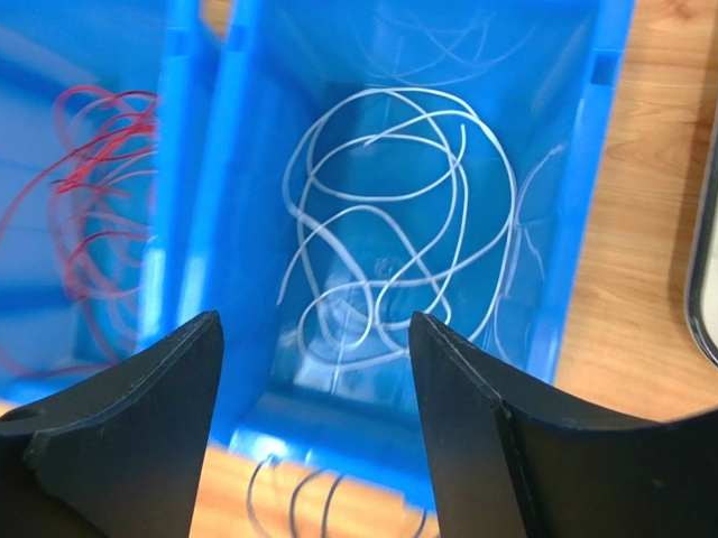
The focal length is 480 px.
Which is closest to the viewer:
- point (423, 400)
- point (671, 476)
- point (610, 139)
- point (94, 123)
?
point (671, 476)

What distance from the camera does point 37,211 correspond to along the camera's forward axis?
0.962 feet

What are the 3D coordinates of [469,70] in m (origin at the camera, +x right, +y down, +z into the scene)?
(0.057, -0.103, 0.255)

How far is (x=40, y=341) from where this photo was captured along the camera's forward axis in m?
0.307

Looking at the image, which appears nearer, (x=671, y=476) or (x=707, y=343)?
(x=671, y=476)

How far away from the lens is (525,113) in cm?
28.1

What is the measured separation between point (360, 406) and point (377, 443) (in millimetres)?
34

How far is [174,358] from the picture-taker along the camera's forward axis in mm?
100

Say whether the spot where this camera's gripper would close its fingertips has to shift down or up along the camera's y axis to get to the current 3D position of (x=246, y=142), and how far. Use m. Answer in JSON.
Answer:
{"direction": "up", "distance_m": 0.073}

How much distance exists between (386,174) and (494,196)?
6.5 centimetres

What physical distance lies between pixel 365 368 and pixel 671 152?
0.210 m

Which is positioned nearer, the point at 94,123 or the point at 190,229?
the point at 190,229

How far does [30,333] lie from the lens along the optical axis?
298 millimetres

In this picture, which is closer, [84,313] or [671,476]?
[671,476]

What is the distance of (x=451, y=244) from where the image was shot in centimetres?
29.3

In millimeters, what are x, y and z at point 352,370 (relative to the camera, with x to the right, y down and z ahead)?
(-4, 64, 304)

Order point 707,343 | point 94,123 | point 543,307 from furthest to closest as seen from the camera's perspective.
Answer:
point 94,123
point 707,343
point 543,307

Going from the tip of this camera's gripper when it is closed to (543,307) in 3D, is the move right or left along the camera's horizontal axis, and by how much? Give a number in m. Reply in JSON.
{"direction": "right", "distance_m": 0.081}

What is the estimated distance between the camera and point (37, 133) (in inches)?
11.34

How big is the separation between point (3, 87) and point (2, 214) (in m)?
0.074

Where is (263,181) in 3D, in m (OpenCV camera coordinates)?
(-0.049, -0.045, 0.241)

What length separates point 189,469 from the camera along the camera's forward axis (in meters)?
0.108

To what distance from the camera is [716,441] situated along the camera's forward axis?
0.040 m

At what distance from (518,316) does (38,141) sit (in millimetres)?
300

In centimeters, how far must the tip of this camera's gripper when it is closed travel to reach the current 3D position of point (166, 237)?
9.5

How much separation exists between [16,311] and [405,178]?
25.7 cm

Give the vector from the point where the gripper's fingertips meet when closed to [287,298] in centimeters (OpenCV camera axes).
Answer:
(-3.2, 0.3, 16.1)
